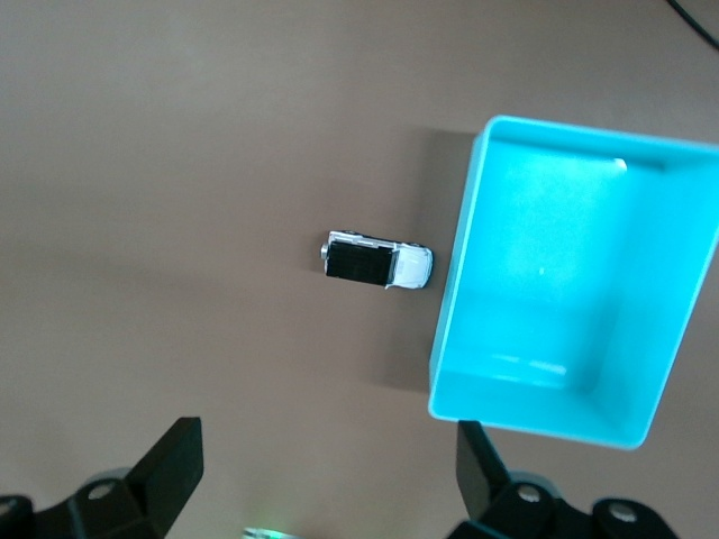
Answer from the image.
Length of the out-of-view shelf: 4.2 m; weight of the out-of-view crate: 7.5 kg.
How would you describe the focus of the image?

Generally clear and in focus

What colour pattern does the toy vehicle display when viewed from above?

The toy vehicle has a black section over its rear and a white or silver section at its front.

If you measured straight from the surface at (102, 405) to the bin at (573, 281) with a ruler, what would you get? Give it in millimeters.

approx. 661 millimetres

How far does the camera sit from the surface at (174, 496)? Give it in millimeters.

approx. 127 millimetres

How far does the camera sit from the surface at (517, 133)? Give it in millimeters.

approx. 465 millimetres

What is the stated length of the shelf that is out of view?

The stated length of the shelf is 4.2 m.

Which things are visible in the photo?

The photo shows a toy vehicle, a blue plastic bin, two dark gripper fingers, part of a black cable and a partly visible pale green object at the bottom edge.

